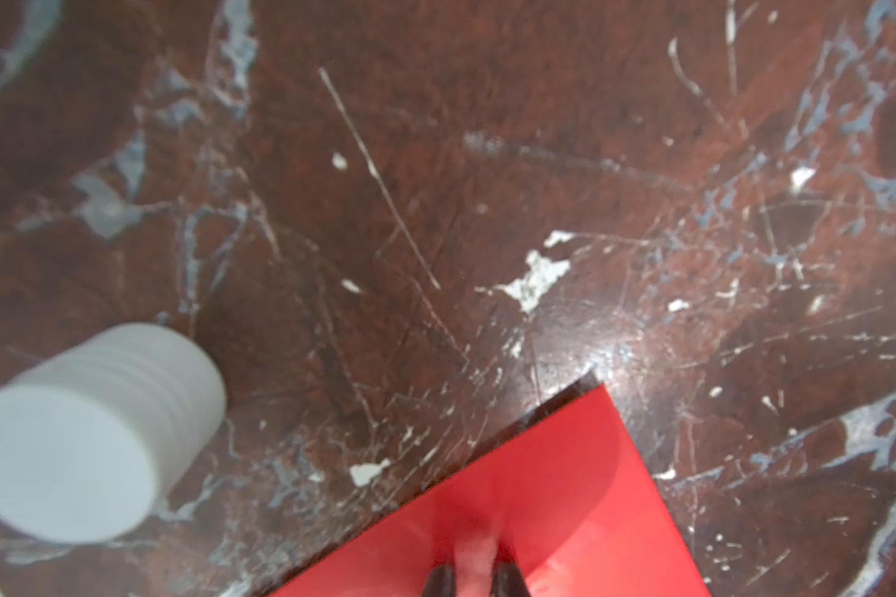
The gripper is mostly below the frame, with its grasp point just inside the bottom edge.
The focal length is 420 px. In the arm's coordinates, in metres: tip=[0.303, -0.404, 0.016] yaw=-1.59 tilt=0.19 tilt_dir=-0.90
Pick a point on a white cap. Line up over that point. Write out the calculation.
White cap: at (76, 445)
Where the gripper would land: (475, 582)
Error right in the picture ≈ -0.055 m
Error up in the picture ≈ 0.051 m
Picture right, in the arm's axes = (cos(yaw), sin(yaw)) = (cos(-1.59), sin(-1.59)) = (-0.019, -1.000)
Picture up, in the arm's axes = (-sin(yaw), cos(yaw)) = (1.000, -0.019)
Move = error right × picture right + error up × picture up = -0.055 × (-0.019, -1.000) + 0.051 × (1.000, -0.019) = (0.052, 0.054) m
New position = tip + move = (0.303, -0.404) + (0.052, 0.054) = (0.355, -0.350) m
Distance to move = √(0.052² + 0.054²) = 0.075 m
Already lined up (within 0.02 m)? 0.075 ≥ 0.02, so no
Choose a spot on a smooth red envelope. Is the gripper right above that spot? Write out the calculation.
Smooth red envelope: at (562, 499)
Where the gripper would land: (475, 582)
Error right in the picture ≈ 0.020 m
Error up in the picture ≈ 0.020 m
Picture right, in the arm's axes = (cos(yaw), sin(yaw)) = (cos(-1.59), sin(-1.59)) = (-0.019, -1.000)
Picture up, in the arm's axes = (-sin(yaw), cos(yaw)) = (1.000, -0.019)
Move = error right × picture right + error up × picture up = 0.020 × (-0.019, -1.000) + 0.020 × (1.000, -0.019) = (0.020, -0.020) m
New position = tip + move = (0.303, -0.404) + (0.020, -0.020) = (0.323, -0.424) m
Distance to move = √(0.020² + (-0.020)²) = 0.028 m
Lined up (within 0.02 m)? 0.028 ≥ 0.02, so no
